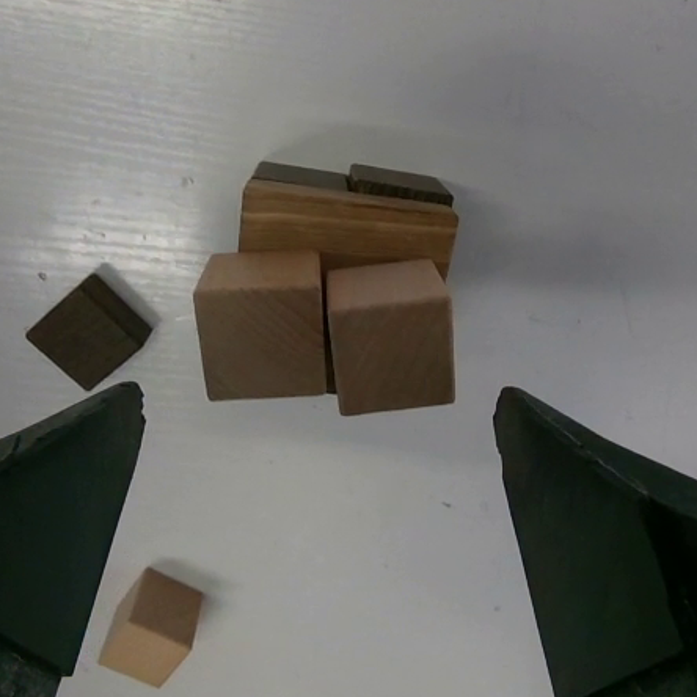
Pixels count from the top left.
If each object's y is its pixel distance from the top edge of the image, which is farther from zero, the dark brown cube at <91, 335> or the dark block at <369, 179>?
The dark brown cube
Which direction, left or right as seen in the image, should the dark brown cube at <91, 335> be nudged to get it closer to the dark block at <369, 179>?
Right
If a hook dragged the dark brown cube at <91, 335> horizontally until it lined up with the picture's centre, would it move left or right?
Right
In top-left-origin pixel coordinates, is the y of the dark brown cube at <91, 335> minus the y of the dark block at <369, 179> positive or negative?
Positive
